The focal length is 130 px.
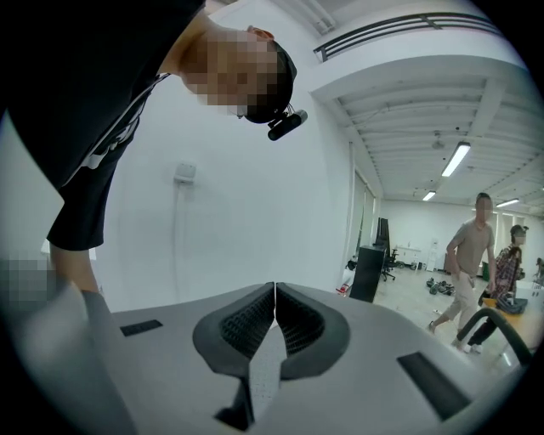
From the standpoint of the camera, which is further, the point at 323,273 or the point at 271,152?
the point at 323,273

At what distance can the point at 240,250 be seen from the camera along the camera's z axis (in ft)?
2.198

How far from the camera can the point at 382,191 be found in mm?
4127

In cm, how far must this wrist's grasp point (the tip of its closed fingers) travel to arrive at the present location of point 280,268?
83.4

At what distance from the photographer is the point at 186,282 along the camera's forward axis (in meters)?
0.486

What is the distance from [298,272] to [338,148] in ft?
4.964

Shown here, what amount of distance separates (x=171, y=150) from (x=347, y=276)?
2932 millimetres

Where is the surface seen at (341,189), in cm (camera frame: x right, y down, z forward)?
(81.4, -36.4, 149.4)

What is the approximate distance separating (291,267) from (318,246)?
1.298ft

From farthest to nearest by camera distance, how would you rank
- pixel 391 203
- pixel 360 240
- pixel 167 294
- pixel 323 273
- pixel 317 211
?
pixel 391 203 → pixel 360 240 → pixel 323 273 → pixel 317 211 → pixel 167 294

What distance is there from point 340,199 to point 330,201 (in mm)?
302

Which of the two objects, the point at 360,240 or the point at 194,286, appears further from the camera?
the point at 360,240

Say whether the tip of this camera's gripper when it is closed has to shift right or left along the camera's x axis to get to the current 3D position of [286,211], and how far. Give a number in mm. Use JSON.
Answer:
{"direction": "right", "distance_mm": 72}

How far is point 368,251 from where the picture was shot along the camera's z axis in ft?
5.671

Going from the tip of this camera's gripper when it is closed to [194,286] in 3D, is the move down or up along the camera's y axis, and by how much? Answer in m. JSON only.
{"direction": "down", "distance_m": 0.273}

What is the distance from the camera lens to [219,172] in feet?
1.842

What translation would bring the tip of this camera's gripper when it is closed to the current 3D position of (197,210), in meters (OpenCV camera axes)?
(-0.342, -0.090, 0.407)

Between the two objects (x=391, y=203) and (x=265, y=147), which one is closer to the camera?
(x=265, y=147)

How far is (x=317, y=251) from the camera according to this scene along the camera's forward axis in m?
1.214

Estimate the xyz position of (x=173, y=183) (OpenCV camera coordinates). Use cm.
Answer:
(-42.4, -14.4, 43.8)

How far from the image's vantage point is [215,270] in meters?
0.581

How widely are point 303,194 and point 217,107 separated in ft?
2.610

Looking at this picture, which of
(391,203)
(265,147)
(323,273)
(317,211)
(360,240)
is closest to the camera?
(265,147)

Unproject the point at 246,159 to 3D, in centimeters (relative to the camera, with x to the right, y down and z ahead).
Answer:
(-16.0, -32.1, 64.5)

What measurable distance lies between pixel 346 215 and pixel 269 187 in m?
1.396

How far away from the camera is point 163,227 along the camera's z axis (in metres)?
0.422

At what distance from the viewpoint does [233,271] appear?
2.113 feet
